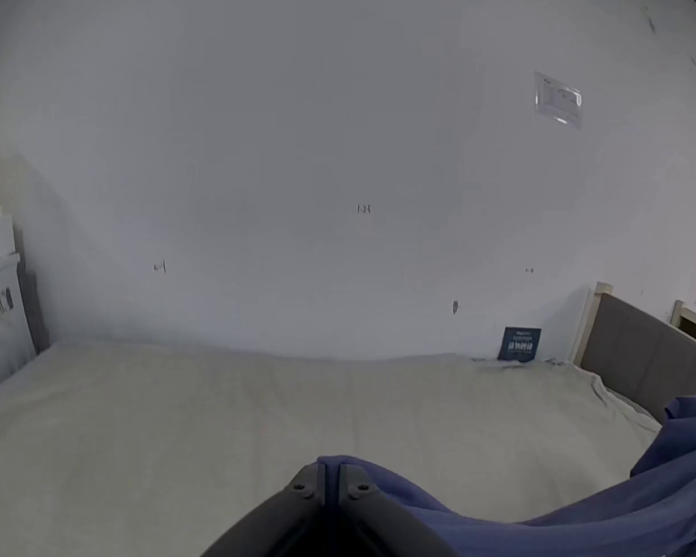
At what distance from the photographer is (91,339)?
3.013 ft

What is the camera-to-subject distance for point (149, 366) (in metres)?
0.801

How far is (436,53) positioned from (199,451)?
124.5 cm

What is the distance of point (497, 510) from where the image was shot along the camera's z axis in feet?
1.435

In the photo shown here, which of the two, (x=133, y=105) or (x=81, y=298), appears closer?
(x=133, y=105)

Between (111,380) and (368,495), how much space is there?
0.927 metres

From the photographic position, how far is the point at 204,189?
0.893 meters

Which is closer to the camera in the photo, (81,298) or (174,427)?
(174,427)

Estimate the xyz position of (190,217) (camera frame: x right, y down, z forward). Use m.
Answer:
(-0.481, -0.201, 0.910)

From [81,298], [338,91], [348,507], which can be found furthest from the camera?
[81,298]

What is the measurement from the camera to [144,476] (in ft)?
1.410

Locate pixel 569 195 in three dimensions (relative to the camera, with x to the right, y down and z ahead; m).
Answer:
(0.807, -0.332, 0.988)

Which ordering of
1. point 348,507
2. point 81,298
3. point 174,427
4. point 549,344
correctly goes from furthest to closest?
1. point 549,344
2. point 81,298
3. point 174,427
4. point 348,507

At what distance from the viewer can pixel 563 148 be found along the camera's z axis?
0.946 m

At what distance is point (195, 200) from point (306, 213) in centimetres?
34.7

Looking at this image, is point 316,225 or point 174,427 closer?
point 174,427

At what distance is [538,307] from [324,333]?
80.7 cm

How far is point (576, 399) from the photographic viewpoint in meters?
0.783

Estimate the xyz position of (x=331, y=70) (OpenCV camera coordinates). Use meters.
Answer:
(-0.040, -0.625, 0.840)

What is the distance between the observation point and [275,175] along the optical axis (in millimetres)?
906

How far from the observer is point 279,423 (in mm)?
651

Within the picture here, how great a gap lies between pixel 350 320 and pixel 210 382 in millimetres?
475

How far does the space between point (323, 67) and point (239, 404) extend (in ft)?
3.166
